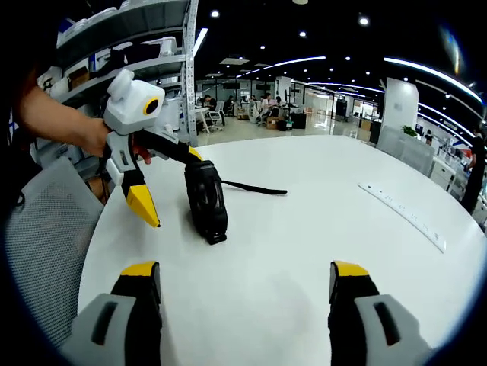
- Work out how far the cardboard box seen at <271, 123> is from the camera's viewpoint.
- Roughly 449 centimetres from the viewpoint.
